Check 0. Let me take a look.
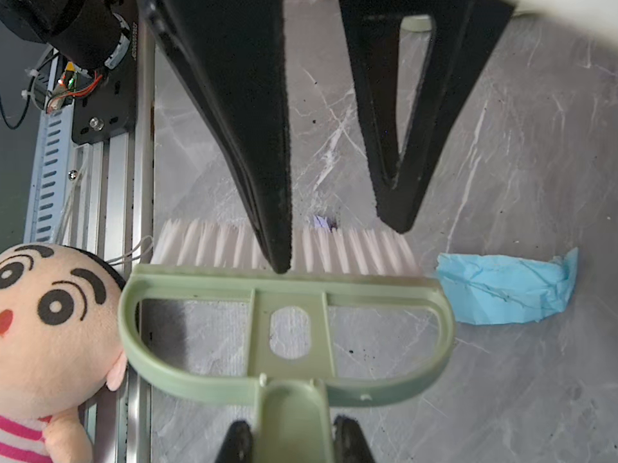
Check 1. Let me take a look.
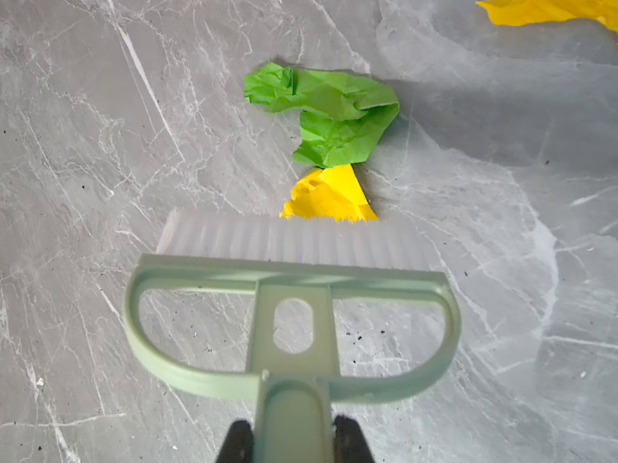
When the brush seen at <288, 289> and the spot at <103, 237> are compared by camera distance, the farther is the spot at <103, 237>.
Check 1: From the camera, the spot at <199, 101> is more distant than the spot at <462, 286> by 2.8 in.
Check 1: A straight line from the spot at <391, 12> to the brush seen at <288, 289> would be 8.1 in long.
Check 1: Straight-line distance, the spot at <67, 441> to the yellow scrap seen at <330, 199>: 10.5 in.
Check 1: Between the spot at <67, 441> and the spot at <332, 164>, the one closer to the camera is the spot at <332, 164>.
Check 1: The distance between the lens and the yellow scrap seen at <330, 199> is 9.9 in.
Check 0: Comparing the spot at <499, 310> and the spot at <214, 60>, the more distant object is the spot at <499, 310>.
